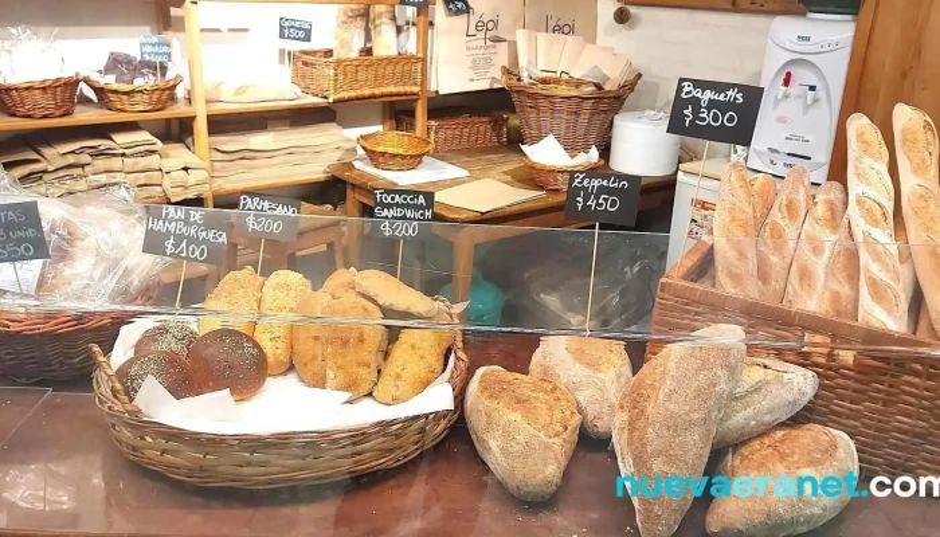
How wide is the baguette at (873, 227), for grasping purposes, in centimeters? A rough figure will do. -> About 6 centimeters.
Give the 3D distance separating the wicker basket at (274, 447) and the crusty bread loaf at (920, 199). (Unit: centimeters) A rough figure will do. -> About 106 centimeters.
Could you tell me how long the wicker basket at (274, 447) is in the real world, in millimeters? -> About 437 millimeters.
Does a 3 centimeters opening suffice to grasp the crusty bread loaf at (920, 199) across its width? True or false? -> False.
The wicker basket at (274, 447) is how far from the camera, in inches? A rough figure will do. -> About 62 inches.
